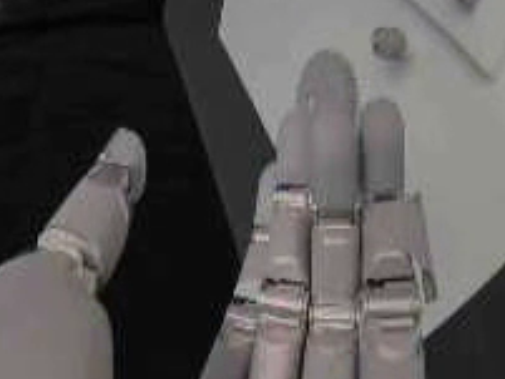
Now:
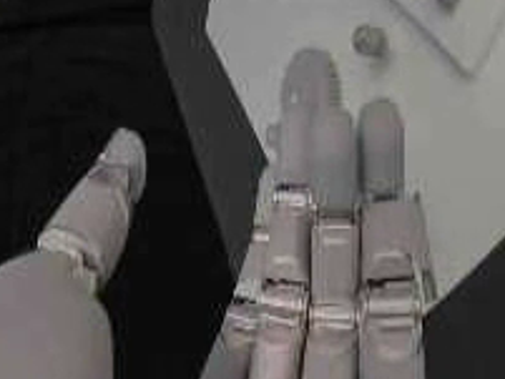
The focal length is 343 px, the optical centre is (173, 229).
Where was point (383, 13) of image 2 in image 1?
[401, 15]
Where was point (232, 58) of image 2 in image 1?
[245, 61]
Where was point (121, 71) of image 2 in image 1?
[132, 73]
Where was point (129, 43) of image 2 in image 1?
[139, 46]
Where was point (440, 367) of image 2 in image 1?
[456, 374]
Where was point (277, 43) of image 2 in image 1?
[292, 45]
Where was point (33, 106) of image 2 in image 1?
[44, 107]
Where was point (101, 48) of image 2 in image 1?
[112, 50]
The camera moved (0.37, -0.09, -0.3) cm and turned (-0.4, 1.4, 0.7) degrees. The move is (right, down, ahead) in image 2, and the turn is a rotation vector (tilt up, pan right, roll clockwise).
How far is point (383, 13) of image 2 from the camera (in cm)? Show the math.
Same point in image 1: (401, 15)
Lens distortion: too large to triangulate
Depth by eye ≈ 15.7 cm
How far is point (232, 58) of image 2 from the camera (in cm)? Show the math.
Same point in image 1: (245, 61)
Lens distortion: too large to triangulate
Depth by eye ≈ 36.6 cm
